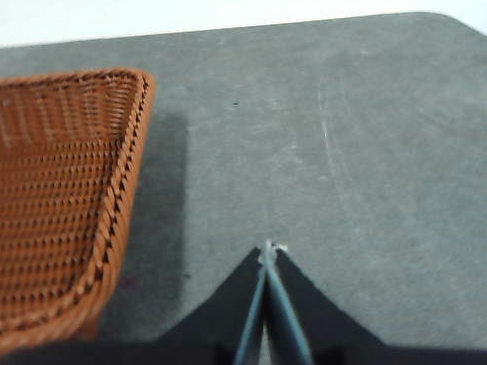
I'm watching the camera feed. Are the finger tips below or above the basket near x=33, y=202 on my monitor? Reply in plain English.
The finger tips appear below the basket near x=33, y=202 in the image.
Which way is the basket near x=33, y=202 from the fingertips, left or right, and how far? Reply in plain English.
To be in line with the basket near x=33, y=202, the fingertips should slide 17.7 cm left.
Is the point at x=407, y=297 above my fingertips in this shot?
No.
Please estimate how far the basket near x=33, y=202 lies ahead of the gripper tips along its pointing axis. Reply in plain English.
The along-axis distance from the fingertips to the basket near x=33, y=202 works out to 19.4 cm.
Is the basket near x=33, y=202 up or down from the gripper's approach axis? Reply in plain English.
In gripper coordinates, the vertical direction toward the basket near x=33, y=202 is down.
